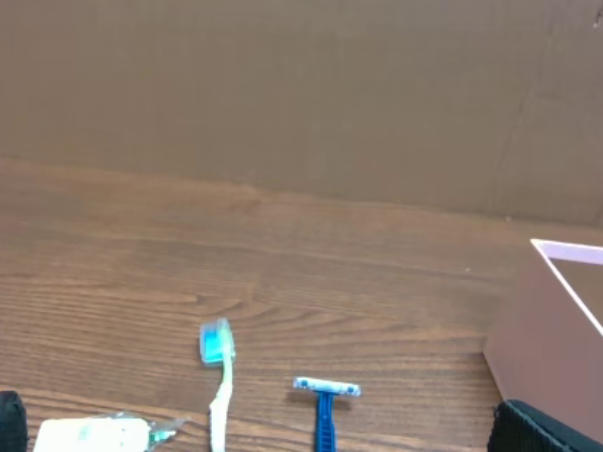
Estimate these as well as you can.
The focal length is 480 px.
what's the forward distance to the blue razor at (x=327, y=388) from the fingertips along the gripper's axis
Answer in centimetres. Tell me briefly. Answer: 16.9 cm ahead.
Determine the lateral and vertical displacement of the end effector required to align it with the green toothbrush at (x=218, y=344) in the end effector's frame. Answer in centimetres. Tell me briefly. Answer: Shift 3.2 cm left and 14.0 cm down.
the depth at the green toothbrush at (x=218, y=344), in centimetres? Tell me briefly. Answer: Somewhere near 34.2 cm.
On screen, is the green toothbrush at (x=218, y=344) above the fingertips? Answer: Yes.
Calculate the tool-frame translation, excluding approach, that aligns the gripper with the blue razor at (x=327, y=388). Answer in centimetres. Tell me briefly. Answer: Move the gripper 4.3 cm right and 14.6 cm down.
